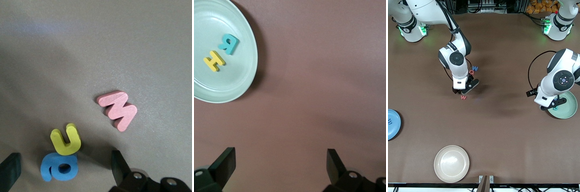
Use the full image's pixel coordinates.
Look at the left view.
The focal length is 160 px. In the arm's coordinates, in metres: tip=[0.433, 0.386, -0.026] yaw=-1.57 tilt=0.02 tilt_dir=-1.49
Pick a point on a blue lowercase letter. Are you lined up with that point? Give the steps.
Blue lowercase letter: at (60, 167)
Spot straight below the gripper: (66, 153)
Error right in the picture ≈ -0.004 m
Error up in the picture ≈ -0.003 m
Picture right, in the arm's axes = (cos(yaw), sin(yaw)) = (cos(-1.57), sin(-1.57)) = (0.001, -1.000)
Picture up, in the arm's axes = (-sin(yaw), cos(yaw)) = (1.000, 0.001)
Move = error right * picture right + error up * picture up = -0.004 * (0.001, -1.000) + (-0.003) * (1.000, 0.001) = (-0.003, 0.004) m
Target = tip + move = (0.433, 0.386) + (-0.003, 0.004) = (0.430, 0.390) m
Length of the move = sqrt((-0.003)^2 + 0.004^2) = 0.005 m
Lined up (within 0.02 m)? 0.005 < 0.02, so yes
